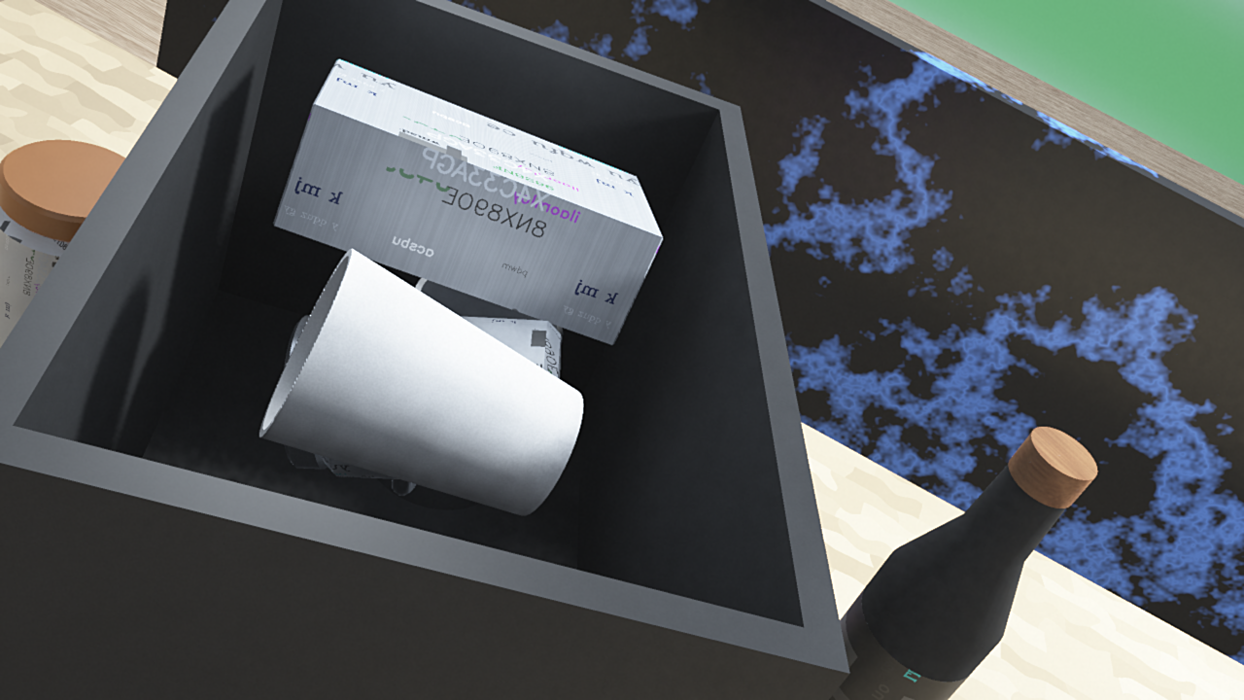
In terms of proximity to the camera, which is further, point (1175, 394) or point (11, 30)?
point (1175, 394)

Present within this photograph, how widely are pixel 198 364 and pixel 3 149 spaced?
0.218 metres

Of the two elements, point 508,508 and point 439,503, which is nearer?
point 508,508

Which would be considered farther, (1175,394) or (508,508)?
(1175,394)

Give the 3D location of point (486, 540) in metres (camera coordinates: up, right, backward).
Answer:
(-0.103, -0.073, -0.645)

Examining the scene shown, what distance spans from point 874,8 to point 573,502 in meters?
4.268

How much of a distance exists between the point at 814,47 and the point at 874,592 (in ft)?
1.674

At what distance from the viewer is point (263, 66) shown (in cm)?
61.3

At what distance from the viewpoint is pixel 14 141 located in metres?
0.756

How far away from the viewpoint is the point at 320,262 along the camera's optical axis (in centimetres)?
70.6

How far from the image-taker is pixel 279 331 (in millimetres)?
710

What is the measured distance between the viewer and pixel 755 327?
0.491 metres

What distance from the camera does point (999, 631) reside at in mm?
520

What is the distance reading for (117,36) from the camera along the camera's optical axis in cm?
243.3

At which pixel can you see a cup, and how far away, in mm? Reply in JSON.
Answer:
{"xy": [421, 395], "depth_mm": 427}

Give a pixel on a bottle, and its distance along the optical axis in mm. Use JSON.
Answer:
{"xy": [958, 579], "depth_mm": 507}

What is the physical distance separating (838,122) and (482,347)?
56.7 centimetres

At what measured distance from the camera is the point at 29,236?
20.93 inches

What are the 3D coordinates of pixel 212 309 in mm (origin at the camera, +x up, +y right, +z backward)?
(24, -241, -702)
